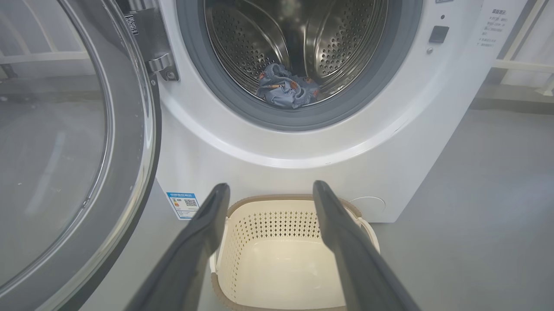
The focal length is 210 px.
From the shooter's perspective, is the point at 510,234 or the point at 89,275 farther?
the point at 510,234

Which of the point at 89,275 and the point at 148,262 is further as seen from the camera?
the point at 148,262

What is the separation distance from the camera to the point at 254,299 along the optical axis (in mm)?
390

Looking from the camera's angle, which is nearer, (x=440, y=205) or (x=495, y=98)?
(x=440, y=205)

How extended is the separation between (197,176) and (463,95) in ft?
1.487

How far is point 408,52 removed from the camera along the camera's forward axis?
29.0 cm

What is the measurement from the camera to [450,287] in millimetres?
402

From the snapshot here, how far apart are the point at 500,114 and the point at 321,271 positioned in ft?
3.990

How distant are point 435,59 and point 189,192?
0.492 metres

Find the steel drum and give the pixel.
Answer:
[338, 38]

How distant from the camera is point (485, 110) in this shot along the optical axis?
3.222 feet

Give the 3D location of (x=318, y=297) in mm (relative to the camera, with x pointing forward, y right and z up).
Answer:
(382, 76, -273)

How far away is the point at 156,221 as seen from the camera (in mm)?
510

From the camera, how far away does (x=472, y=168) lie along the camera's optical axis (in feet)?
2.248

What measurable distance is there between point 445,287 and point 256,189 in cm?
42.5

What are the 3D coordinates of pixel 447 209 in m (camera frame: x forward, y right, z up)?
(0.554, 0.455, -0.163)

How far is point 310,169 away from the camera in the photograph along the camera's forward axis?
1.227 ft

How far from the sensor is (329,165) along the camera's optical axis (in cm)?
36.8
